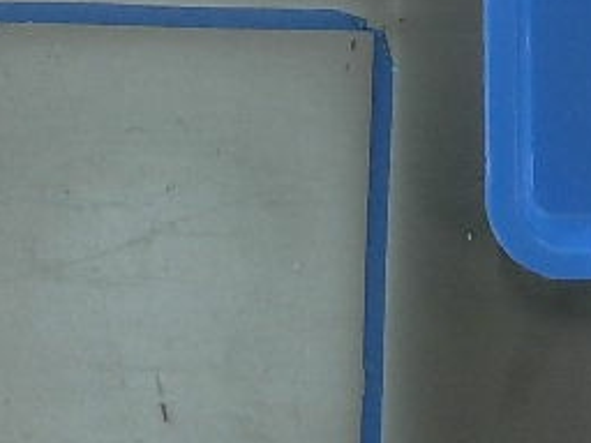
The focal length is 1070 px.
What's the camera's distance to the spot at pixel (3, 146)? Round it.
The spot at pixel (3, 146) sits about 20 inches away.
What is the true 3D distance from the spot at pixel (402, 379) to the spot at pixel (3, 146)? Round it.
About 9 inches.
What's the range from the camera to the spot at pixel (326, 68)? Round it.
Roughly 20 inches.
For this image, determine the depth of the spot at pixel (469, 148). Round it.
That's 20 inches.
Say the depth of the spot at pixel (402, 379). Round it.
It's roughly 21 inches from the lens.
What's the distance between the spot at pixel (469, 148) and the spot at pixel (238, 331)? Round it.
Approximately 6 inches.
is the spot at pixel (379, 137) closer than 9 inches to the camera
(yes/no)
No.
